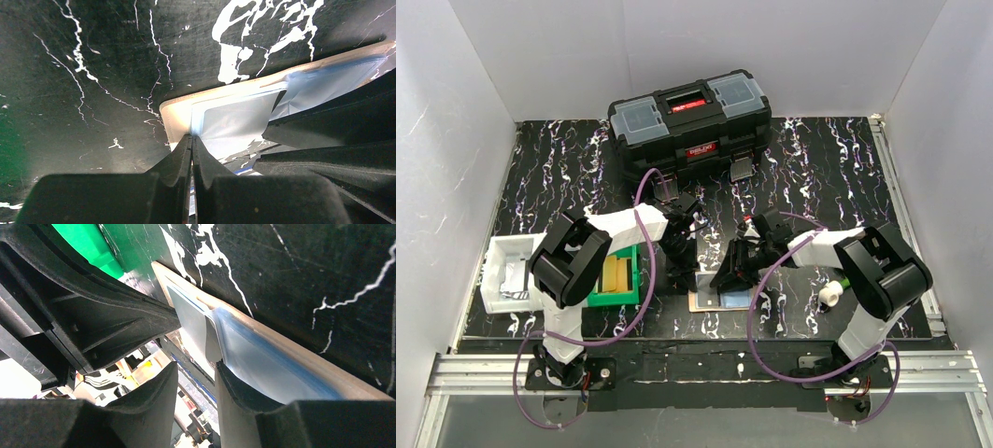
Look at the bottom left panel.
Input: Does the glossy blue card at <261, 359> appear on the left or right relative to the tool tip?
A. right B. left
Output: A.
